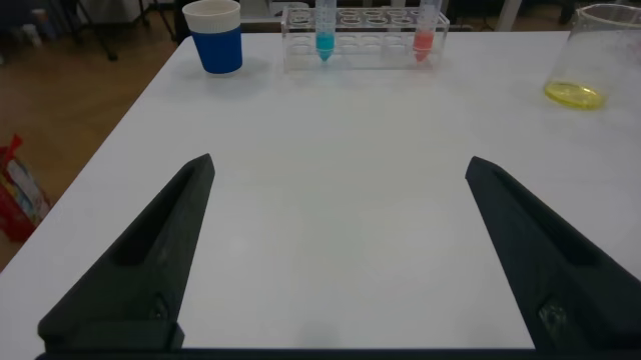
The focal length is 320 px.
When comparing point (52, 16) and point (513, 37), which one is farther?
point (52, 16)

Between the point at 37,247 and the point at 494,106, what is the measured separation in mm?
515

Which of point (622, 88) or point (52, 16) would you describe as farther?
point (52, 16)

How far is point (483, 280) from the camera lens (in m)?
0.244

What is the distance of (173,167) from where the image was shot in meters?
0.335

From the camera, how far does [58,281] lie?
0.243 m

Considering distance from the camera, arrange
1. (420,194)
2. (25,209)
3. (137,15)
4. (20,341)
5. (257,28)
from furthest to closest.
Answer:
(137,15)
(257,28)
(25,209)
(420,194)
(20,341)

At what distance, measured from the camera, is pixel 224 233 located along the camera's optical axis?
0.275 meters

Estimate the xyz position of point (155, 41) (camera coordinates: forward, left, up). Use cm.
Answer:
(252.2, 125.4, 108.1)

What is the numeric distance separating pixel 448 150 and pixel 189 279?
0.288m

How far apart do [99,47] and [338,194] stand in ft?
9.465

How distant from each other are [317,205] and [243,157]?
0.104 metres

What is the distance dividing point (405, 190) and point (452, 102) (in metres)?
0.190

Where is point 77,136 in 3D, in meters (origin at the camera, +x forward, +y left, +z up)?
(1.611, 1.195, 0.213)

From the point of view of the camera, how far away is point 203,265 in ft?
0.830

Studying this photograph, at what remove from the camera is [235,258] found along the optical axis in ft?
0.847

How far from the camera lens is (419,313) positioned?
0.226m

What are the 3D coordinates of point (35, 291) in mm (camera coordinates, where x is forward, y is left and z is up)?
(237, 207, -83)

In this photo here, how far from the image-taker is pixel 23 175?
42.10 inches

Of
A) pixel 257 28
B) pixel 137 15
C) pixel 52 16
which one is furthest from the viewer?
pixel 137 15

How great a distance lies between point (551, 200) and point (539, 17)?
3466 mm

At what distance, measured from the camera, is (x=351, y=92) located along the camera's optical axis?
448 millimetres

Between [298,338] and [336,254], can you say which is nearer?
[298,338]
